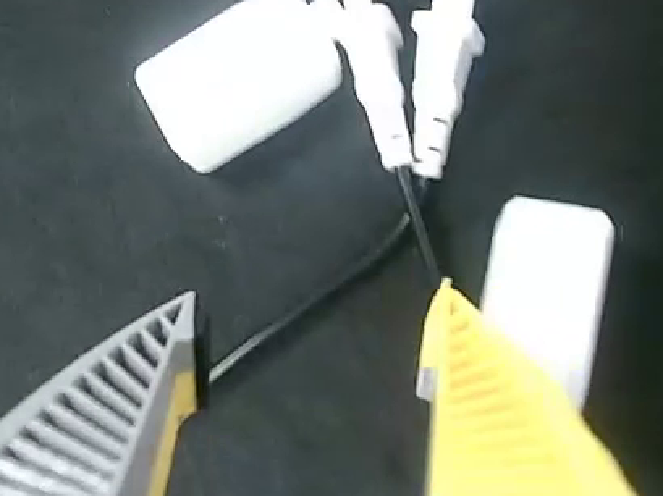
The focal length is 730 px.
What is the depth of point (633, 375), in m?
0.17
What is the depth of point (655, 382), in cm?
16.3
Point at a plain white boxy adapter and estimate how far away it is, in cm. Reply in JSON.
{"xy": [261, 65], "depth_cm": 18.6}
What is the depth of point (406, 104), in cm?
19.2
